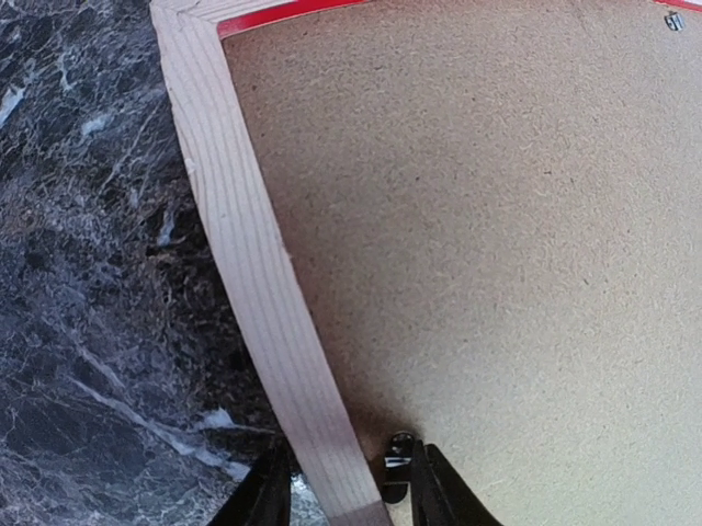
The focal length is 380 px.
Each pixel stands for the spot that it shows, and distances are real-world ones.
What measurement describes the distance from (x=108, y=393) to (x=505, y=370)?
4.58 inches

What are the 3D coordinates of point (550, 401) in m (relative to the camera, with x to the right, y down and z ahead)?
(0.065, 0.043, 0.099)

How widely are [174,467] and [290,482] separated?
0.036 metres

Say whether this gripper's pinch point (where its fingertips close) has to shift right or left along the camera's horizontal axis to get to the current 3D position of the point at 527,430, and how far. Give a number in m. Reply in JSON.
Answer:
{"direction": "right", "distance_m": 0.055}

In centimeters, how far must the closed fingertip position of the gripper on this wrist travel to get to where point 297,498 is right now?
2.7

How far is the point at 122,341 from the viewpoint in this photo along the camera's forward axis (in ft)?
0.305

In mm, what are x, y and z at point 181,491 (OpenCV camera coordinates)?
(-51, 72, 97)

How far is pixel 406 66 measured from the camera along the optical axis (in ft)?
0.288

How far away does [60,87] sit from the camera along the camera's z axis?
0.085 meters

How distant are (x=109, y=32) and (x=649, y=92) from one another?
187 mm

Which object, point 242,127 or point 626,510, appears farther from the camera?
point 626,510

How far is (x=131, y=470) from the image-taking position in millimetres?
95

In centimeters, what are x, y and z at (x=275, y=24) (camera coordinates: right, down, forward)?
(-1.7, -6.2, 8.3)

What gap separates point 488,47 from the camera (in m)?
0.089

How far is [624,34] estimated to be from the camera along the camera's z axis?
9.4 cm

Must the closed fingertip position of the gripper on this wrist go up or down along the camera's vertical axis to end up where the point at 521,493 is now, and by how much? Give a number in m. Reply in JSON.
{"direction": "down", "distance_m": 0.024}

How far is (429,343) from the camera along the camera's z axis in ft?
0.311

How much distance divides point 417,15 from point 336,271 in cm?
7.4

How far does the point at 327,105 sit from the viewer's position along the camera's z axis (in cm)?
8.7

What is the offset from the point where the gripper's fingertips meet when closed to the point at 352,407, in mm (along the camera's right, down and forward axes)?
(1, -16, 3)

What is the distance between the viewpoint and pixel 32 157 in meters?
0.086

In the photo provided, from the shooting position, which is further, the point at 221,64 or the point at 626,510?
the point at 626,510

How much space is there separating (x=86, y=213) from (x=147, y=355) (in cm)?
4.4

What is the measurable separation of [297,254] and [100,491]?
0.107 m
